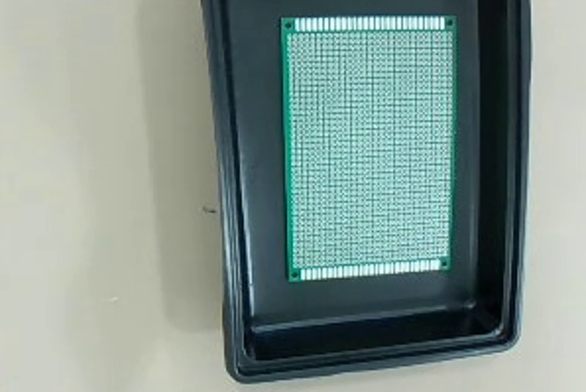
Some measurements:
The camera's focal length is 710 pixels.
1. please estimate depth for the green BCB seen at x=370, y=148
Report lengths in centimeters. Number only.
31
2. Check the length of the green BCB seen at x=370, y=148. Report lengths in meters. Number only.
0.12
